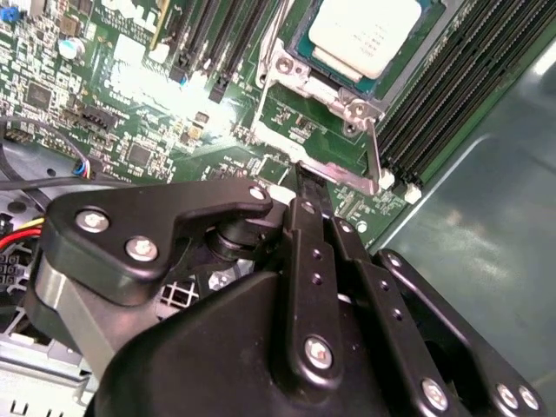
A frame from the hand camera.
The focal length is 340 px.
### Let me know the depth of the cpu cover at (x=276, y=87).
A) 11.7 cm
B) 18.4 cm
B)

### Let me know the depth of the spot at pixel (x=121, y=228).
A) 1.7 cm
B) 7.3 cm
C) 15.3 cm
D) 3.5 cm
B)

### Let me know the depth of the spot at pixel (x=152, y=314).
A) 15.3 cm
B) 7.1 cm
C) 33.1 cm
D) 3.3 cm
B)

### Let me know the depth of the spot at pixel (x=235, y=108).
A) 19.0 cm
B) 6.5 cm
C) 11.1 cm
A)

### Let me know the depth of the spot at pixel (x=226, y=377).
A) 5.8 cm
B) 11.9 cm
A)

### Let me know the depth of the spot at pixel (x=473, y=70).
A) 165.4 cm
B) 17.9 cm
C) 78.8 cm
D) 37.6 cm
B)

